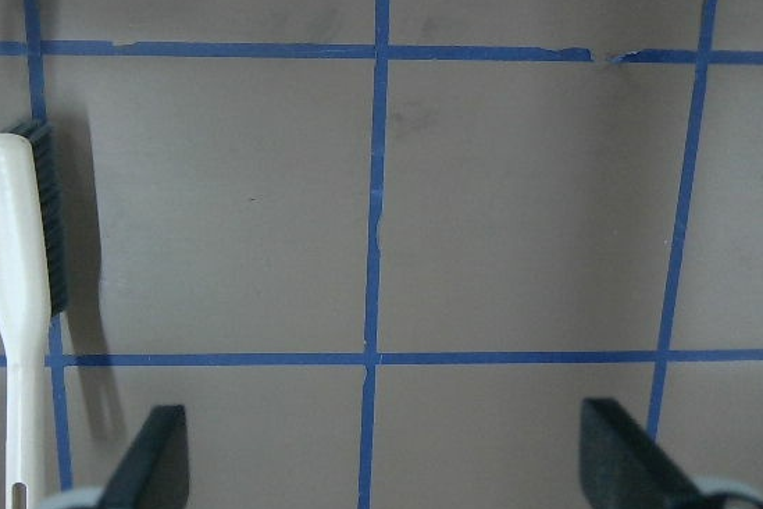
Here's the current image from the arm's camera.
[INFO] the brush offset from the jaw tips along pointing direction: 0.26 meters
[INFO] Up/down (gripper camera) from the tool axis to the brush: Up
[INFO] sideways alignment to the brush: Left 0.22 meters
